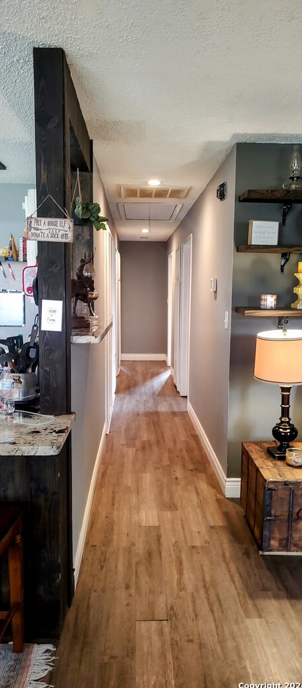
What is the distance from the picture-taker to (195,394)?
4.11 metres

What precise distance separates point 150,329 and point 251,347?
500 cm

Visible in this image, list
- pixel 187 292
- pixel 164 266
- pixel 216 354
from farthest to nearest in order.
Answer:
1. pixel 164 266
2. pixel 187 292
3. pixel 216 354

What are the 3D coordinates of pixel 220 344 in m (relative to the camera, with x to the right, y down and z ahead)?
(0.50, 0.00, 2.93)

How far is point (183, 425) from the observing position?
13.8ft

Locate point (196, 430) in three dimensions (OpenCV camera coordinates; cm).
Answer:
(45, 86, 401)

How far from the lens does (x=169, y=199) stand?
401cm

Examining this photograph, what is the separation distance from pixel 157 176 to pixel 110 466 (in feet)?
7.66

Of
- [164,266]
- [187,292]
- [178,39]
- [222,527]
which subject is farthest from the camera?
[164,266]

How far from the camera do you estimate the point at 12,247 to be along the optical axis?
10.6 feet

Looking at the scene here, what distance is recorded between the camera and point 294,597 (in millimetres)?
1864

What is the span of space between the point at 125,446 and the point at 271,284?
1.95 m

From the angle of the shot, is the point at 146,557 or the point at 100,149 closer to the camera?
the point at 146,557

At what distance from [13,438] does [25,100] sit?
1615 mm

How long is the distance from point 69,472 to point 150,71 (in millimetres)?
1714

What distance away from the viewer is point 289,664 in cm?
151

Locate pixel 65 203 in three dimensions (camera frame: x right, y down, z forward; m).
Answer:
(-0.33, -0.54, 1.58)

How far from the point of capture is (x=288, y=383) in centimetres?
216

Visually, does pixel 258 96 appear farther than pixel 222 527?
No

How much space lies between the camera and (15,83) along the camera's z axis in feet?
5.91

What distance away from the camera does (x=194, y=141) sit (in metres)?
2.49

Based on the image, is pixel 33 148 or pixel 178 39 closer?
pixel 178 39

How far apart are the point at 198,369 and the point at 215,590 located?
2.24 meters
